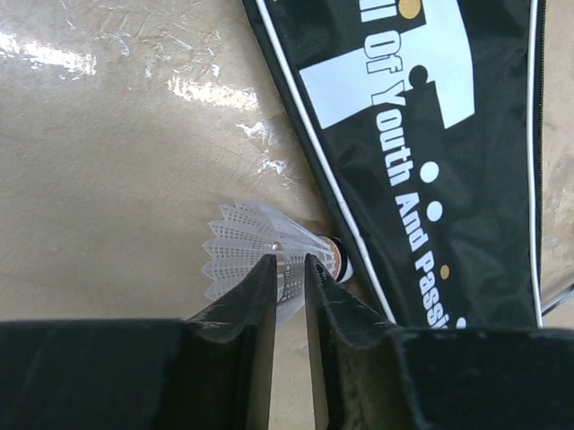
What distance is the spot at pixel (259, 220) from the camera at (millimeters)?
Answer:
Maybe 181 mm.
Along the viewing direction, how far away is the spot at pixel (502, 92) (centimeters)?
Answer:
It's about 20.6 cm away.
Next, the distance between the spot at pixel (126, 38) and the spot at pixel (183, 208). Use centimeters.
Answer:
Close to 7.9 cm.
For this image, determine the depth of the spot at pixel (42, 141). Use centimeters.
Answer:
15.1 cm.
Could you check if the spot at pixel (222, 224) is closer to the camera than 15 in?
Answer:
yes
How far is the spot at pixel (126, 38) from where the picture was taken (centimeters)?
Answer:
Its depth is about 15.2 cm.
